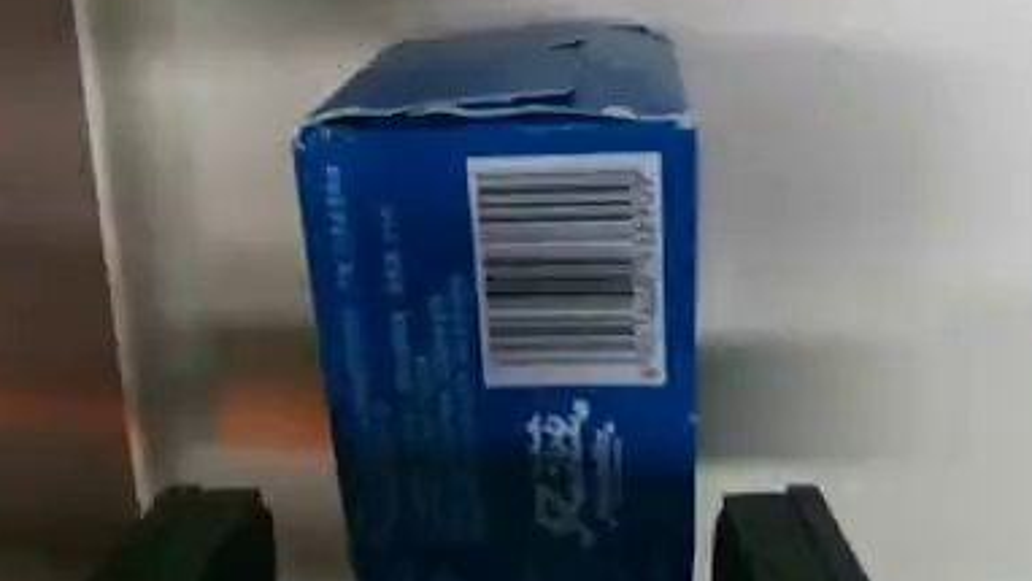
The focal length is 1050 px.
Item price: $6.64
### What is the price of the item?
$6.64

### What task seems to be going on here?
Gripping or picking up a box

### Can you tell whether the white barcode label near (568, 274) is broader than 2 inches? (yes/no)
No

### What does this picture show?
A worn blue box with a barcode and pale printed text stands between two dark gripper fingers, against a blurry pale background.

